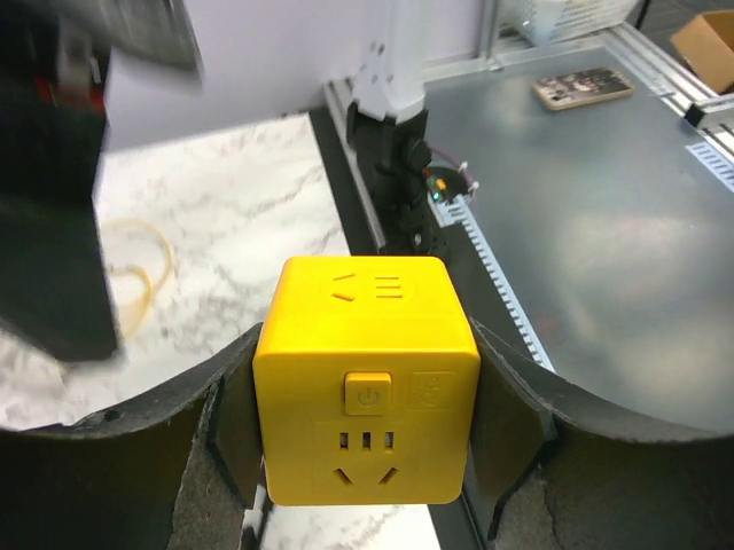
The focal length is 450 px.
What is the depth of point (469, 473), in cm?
40.1
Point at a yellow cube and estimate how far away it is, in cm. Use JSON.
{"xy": [365, 366], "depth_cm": 11.2}
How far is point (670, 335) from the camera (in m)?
0.468
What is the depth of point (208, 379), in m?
0.095
